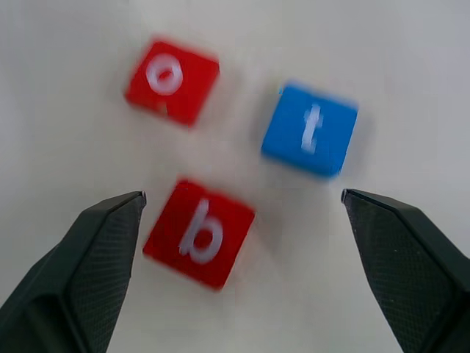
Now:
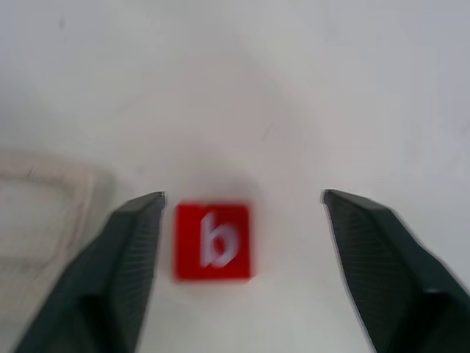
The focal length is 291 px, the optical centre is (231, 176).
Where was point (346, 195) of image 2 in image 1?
on the gripper
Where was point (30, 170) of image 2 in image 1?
out of view
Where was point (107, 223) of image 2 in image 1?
on the gripper
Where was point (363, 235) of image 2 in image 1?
on the gripper
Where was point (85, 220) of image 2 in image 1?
out of view
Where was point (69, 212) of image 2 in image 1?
out of view
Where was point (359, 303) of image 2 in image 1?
on the gripper
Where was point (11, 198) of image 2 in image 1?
out of view
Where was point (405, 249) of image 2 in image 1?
on the gripper
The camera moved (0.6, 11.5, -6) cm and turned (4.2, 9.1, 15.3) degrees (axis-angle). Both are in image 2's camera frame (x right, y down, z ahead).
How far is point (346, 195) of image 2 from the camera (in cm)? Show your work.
Match in image 1: it moves with the camera, so can't triangulate
Estimated depth ≈ 9.2 cm
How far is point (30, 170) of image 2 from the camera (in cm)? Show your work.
Match in image 1: out of view, so can't triangulate
Estimated depth ≈ 13.1 cm
